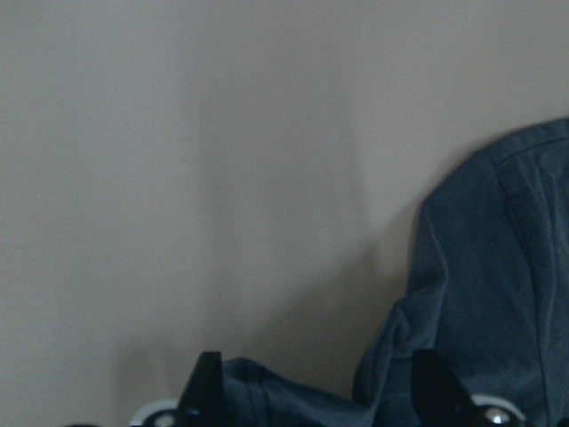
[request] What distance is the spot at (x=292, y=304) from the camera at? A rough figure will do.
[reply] ~0.20 m
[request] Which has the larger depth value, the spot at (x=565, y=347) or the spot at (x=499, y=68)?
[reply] the spot at (x=499, y=68)
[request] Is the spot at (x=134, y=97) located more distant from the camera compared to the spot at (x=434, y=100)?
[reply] nope
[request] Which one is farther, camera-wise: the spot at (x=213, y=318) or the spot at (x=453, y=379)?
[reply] the spot at (x=213, y=318)
